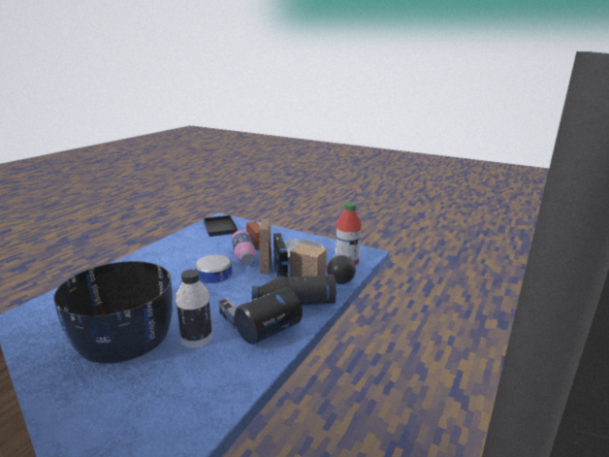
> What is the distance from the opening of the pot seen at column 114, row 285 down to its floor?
10.4 centimetres
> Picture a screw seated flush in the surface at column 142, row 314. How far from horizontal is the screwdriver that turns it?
1°
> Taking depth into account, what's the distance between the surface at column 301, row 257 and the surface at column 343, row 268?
10.2 centimetres
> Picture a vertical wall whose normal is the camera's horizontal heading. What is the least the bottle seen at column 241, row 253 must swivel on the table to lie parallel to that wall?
75°
